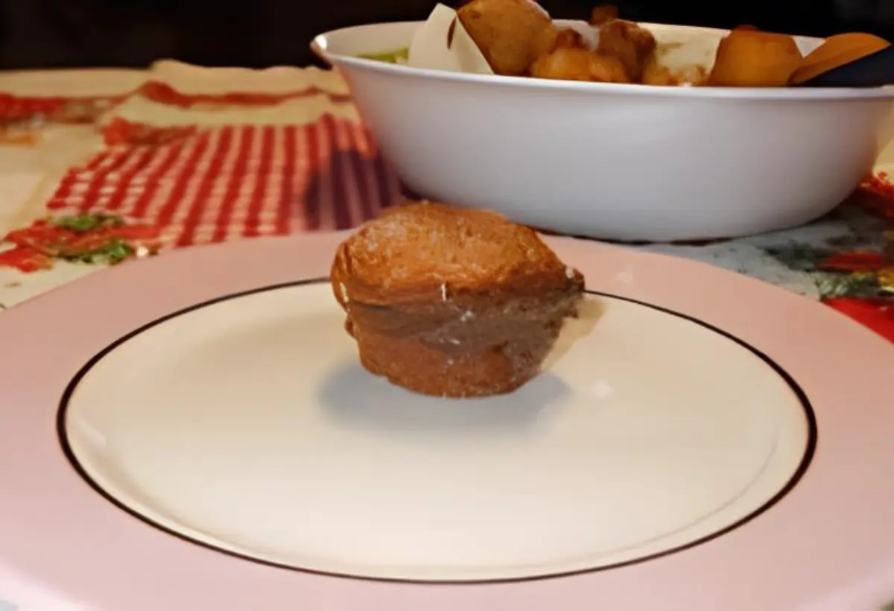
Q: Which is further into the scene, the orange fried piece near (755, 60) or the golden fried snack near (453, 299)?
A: the orange fried piece
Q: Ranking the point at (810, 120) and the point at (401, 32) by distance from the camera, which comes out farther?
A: the point at (401, 32)
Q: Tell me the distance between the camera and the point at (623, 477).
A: approximately 38.3 centimeters
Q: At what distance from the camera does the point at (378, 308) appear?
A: approximately 43.2 centimeters
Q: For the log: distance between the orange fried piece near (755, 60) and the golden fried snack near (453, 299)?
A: approximately 19.6 centimeters
